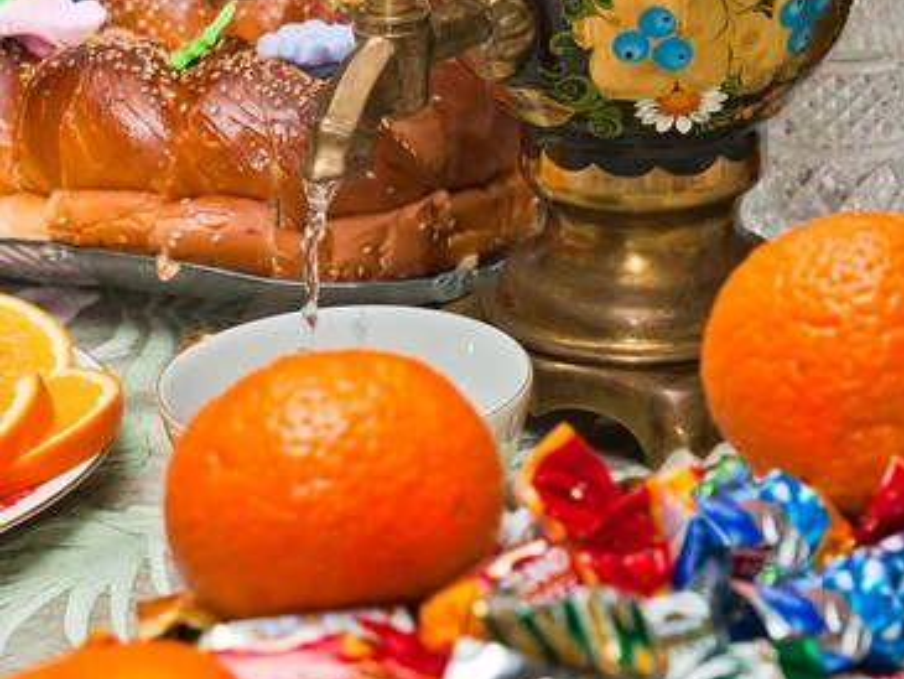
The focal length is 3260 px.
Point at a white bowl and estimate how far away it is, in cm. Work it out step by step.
Position in the image: (355, 330)
Edges: (177, 360), (528, 360)
Apparent size = 528 - 177 = 351 px
True size ≈ 9.7 cm
Depth = focal length × true size / apparent size = 3260 × 9.7 / 351 = 90.1 cm
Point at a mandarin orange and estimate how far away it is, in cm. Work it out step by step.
Position in the image: (333, 486)
Edges: (167, 519), (499, 457)
Apparent size = √((499 - 167)² + (519 - 457)²) = 338 px
True size ≈ 6.9 cm
Depth = focal length × true size / apparent size = 3260 × 6.9 / 338 = 66.6 cm
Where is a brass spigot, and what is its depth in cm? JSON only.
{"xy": [380, 13], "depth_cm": 83.2}
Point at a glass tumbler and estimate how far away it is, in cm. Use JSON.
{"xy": [873, 100], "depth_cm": 103.9}
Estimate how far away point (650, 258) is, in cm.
94.0
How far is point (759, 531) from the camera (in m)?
0.68
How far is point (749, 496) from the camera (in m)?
0.69
